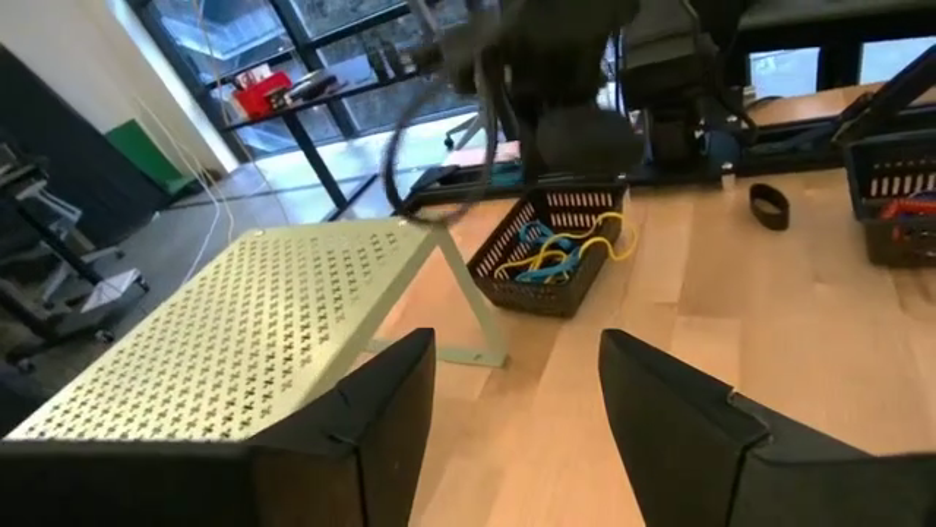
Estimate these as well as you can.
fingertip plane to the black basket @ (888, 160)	11.6 in.
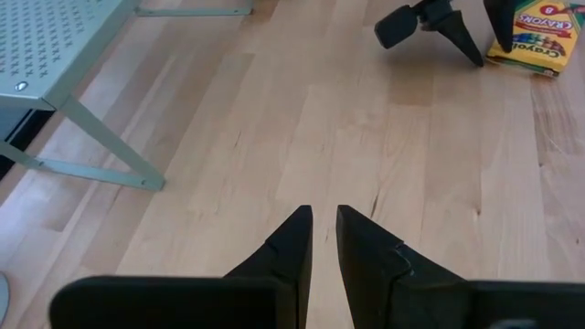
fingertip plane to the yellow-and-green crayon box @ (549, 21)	10.6 in.
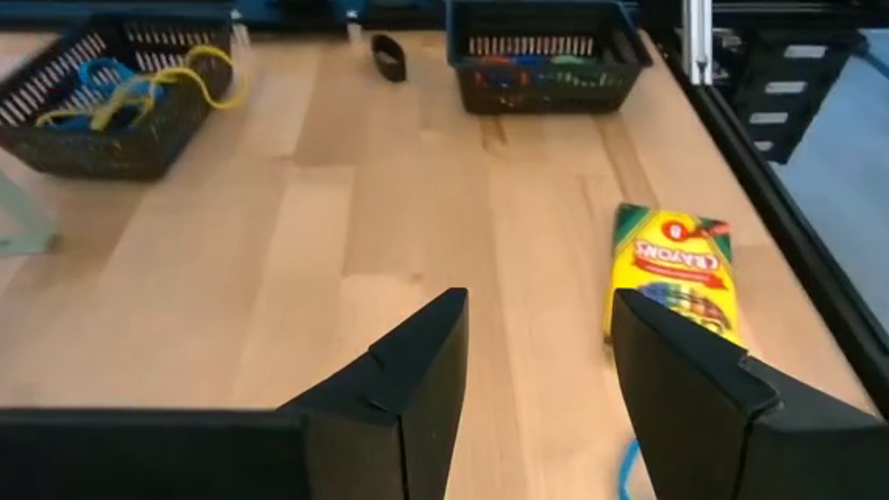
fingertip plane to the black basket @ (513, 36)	15.9 in.
